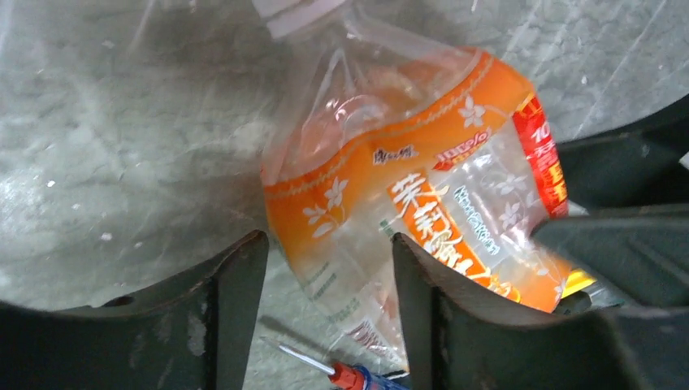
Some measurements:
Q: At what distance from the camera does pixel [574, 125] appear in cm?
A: 24.5
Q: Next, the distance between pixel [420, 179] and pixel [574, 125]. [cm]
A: 18.0
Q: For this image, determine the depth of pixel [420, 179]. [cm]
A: 13.3
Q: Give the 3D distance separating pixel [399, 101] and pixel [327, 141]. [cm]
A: 3.2
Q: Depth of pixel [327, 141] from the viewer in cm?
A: 13.3
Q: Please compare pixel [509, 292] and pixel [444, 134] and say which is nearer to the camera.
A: pixel [444, 134]
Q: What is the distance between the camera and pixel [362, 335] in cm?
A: 13.7
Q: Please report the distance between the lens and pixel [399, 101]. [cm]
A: 13.4
